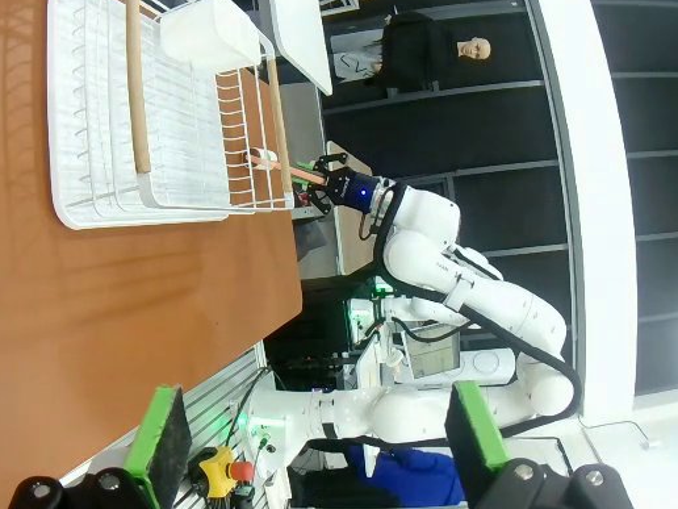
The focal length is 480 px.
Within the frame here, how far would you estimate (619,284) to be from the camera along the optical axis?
3481mm

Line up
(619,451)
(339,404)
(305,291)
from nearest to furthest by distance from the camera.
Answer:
(339,404)
(305,291)
(619,451)

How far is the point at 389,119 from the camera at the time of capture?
145.20 inches

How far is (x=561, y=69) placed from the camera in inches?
129.40

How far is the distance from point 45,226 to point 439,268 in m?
0.651

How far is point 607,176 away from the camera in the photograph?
3.362m

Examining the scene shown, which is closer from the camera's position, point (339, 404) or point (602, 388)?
point (339, 404)

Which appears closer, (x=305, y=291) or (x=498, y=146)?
(x=305, y=291)

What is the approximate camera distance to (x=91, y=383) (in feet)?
1.486

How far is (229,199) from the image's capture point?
870mm

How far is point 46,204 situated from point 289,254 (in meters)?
0.793

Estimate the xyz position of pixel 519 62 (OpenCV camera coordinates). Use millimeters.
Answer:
(1462, -1535, 3434)

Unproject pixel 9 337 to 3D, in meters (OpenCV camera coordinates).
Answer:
(-0.295, 0.074, 0.353)

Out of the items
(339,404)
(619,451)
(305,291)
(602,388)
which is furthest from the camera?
(602,388)

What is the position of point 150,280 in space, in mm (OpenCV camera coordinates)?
(-248, 34, 593)

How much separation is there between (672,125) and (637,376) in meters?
2.182

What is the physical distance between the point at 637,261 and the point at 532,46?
1.942 meters

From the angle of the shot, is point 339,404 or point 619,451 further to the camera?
point 619,451

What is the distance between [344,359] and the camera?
2.062m

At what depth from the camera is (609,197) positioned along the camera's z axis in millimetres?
3387

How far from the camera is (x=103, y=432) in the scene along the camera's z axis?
458 mm

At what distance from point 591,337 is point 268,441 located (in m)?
3.473

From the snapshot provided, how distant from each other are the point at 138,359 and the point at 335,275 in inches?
70.09
